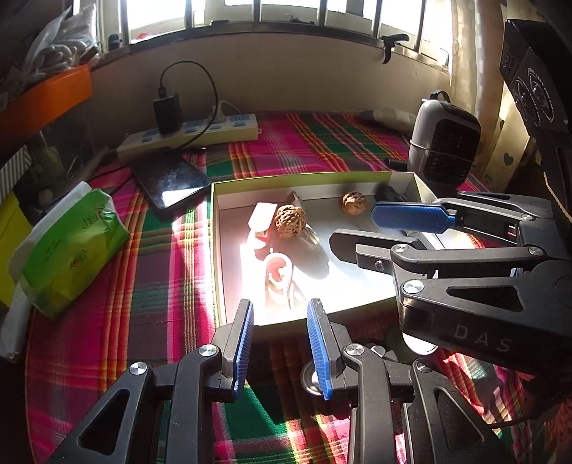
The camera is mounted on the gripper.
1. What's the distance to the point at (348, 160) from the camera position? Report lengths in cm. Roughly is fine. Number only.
33
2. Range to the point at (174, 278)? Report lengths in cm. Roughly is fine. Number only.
18
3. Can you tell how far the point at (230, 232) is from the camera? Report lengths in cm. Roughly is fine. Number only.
22
